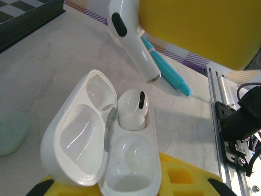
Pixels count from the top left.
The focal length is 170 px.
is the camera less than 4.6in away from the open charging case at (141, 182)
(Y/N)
Y
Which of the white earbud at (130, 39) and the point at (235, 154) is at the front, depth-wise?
The white earbud at (130, 39) is nearer.
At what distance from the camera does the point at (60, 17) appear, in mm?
The camera is 506mm from the point at (60, 17).
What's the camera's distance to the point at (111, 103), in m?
Looks like 0.083m.
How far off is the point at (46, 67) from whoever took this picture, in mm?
The depth is 344mm.
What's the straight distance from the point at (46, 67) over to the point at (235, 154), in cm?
Best guess: 44.9cm.
